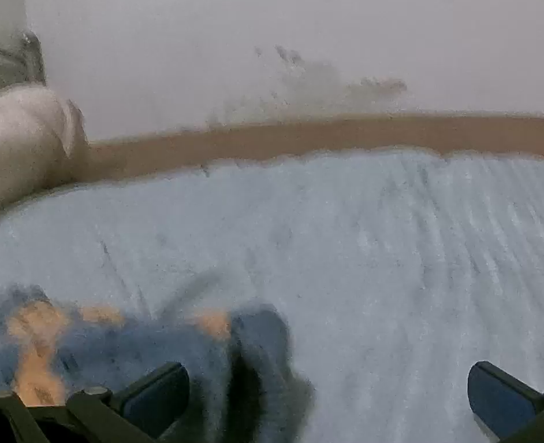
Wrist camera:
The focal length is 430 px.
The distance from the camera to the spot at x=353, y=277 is 27.7 cm.
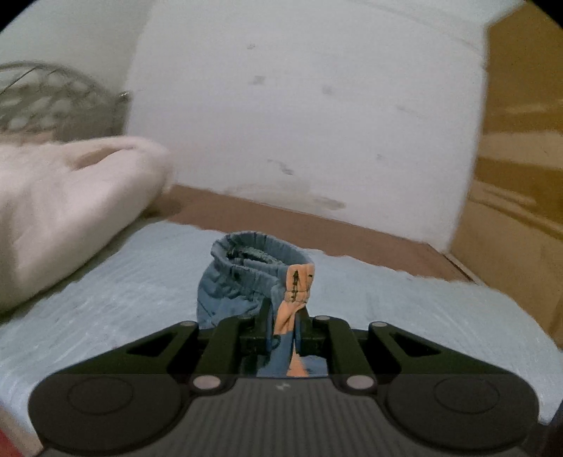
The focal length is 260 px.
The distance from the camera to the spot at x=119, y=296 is 35.8 cm.
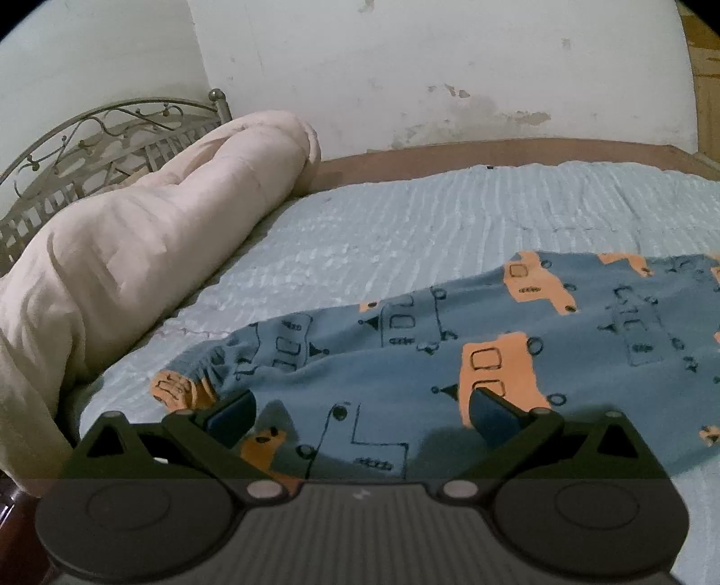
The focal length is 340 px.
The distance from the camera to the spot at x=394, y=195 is 51.6 cm.
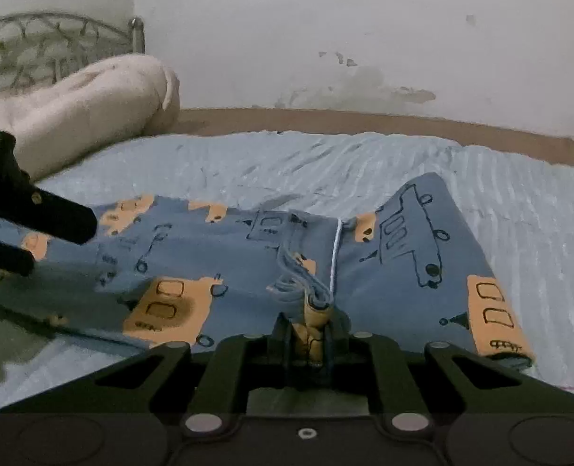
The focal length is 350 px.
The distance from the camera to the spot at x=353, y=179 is 37.7 cm.
